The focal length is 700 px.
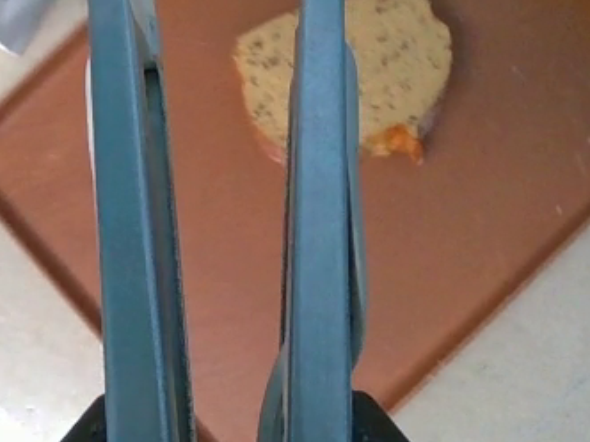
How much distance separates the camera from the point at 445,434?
365 millimetres

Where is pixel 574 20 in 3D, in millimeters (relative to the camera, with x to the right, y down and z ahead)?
(150, -108, 386)

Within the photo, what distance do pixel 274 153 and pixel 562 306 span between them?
0.17 meters

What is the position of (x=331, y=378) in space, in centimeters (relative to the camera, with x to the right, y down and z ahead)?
(0.4, 1.8, 8.3)

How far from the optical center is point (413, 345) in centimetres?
36.7

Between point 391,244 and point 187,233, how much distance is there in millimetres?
109

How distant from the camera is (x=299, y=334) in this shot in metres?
0.09

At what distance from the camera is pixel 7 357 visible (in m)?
0.38

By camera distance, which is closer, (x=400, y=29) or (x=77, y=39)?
(x=400, y=29)

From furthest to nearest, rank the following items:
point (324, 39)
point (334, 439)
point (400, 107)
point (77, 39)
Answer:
1. point (77, 39)
2. point (400, 107)
3. point (324, 39)
4. point (334, 439)

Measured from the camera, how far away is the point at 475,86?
383 millimetres

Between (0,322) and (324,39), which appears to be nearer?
(324,39)

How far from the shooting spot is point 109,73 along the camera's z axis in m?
0.10

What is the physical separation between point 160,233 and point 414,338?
29.5 centimetres

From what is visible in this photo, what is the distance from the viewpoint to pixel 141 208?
87 millimetres

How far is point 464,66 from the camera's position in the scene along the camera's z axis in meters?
0.38

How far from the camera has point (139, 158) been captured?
8.9cm

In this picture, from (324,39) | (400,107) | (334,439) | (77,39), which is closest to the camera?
(334,439)

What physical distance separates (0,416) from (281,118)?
223 mm

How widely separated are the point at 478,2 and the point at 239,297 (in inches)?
8.18

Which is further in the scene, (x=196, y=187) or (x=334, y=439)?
(x=196, y=187)

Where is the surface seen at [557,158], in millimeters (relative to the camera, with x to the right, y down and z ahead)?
(136, -33, 377)

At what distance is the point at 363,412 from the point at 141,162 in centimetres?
4.2
